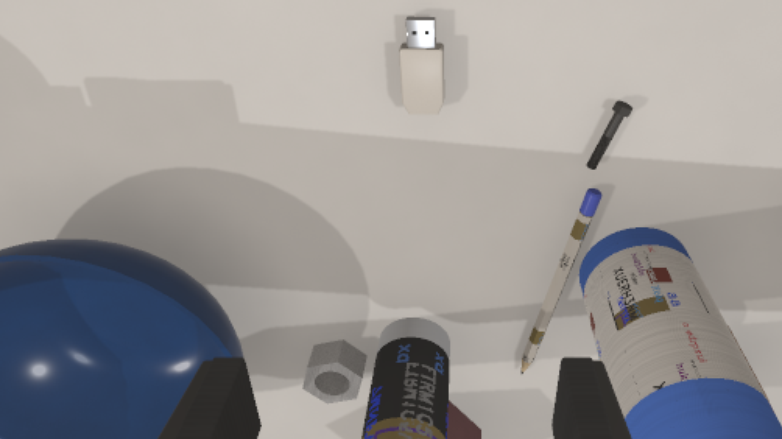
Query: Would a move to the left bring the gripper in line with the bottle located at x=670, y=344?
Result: no
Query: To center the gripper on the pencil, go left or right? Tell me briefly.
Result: Measured against the claw, the pencil lies right.
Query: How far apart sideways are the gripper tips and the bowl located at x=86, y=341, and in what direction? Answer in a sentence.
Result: To line the gripper up with the bowl, it needs to move 0.205 metres to the left.
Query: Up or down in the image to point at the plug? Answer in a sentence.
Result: In this camera frame, the fingers aim at the plug once they move up.
